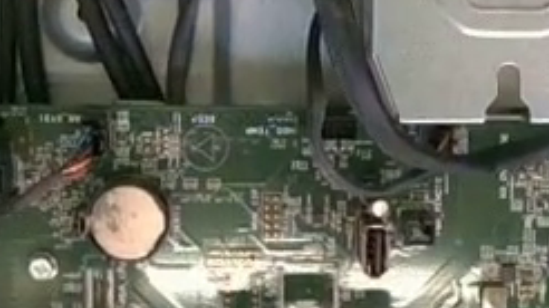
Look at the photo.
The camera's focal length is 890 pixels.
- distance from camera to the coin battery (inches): 9.3
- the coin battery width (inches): 0.8
